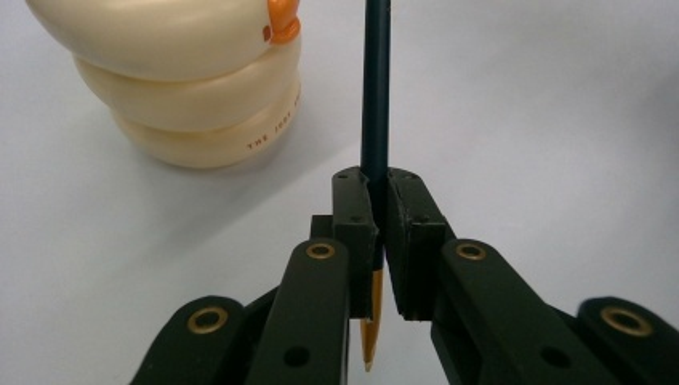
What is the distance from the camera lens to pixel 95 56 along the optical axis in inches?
4.86

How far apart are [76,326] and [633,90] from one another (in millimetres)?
385

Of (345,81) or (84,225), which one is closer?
(84,225)

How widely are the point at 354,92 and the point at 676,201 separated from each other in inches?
8.64

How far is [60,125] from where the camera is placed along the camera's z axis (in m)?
0.198

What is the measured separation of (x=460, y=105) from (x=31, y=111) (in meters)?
0.265

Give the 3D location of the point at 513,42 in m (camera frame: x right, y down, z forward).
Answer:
(0.137, -0.119, 0.273)

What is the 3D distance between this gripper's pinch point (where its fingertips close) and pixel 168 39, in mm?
85

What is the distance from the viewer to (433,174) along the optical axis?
8.32 inches

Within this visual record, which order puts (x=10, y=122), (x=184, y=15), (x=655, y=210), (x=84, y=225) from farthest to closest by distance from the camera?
1. (x=655, y=210)
2. (x=10, y=122)
3. (x=84, y=225)
4. (x=184, y=15)

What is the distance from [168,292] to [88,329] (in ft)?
0.117

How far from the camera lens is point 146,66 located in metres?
0.122

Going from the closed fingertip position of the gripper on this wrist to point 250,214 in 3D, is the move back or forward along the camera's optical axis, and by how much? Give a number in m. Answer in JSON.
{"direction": "forward", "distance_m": 0.076}

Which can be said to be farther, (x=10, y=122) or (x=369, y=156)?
(x=10, y=122)

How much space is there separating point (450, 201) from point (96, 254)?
0.622 feet

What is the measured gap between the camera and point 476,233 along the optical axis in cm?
19.7

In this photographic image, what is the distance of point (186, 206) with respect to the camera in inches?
7.29

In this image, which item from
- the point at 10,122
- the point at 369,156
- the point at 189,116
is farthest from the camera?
the point at 10,122

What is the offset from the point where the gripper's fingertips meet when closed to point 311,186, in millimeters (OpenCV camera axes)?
(-26, -5, 87)

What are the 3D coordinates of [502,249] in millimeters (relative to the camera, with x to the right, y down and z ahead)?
(91, 32, 194)

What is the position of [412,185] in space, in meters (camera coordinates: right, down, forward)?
(0.018, -0.002, 0.087)

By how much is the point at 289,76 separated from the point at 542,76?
0.201m

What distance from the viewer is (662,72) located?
0.274 metres

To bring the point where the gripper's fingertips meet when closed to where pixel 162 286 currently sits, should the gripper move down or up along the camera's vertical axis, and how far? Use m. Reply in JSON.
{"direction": "down", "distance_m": 0.043}

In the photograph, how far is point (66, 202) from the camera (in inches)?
7.04

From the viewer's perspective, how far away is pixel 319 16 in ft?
0.857

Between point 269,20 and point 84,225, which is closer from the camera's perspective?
point 269,20
